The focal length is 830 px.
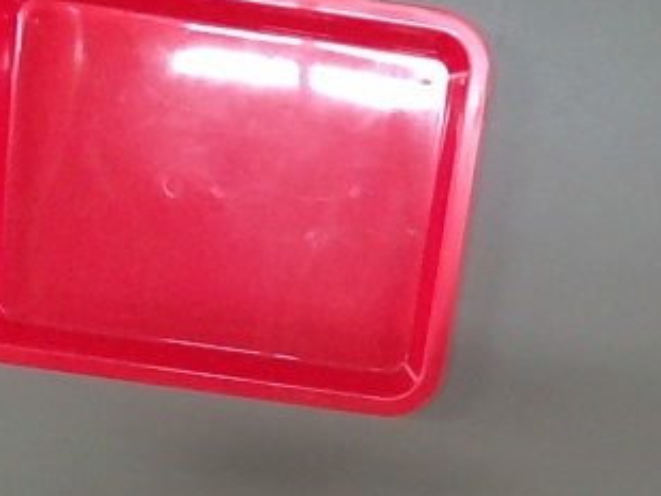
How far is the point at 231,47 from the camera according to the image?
56.0cm

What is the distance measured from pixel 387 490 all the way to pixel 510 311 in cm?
15.6

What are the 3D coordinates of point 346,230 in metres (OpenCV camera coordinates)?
(0.011, -0.011, 0.567)

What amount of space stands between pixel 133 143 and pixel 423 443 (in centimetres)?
28.7

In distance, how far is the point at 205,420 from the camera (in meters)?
0.582

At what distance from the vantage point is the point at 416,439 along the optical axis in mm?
576

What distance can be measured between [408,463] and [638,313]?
19.3cm

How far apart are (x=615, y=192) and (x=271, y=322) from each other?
251 mm

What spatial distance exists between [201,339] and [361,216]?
0.140 m

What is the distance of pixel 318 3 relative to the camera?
529 millimetres

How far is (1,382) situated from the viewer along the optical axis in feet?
1.924

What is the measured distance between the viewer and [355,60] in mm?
557

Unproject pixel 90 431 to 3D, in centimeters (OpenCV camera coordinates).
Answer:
(-17.1, 13.1, 58.6)

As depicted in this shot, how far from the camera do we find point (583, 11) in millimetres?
551

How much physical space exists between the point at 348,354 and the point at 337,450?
0.070m

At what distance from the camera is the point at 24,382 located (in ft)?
1.921

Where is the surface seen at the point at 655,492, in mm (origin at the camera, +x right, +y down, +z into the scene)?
(235, 177, 572)

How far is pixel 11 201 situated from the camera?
574 mm
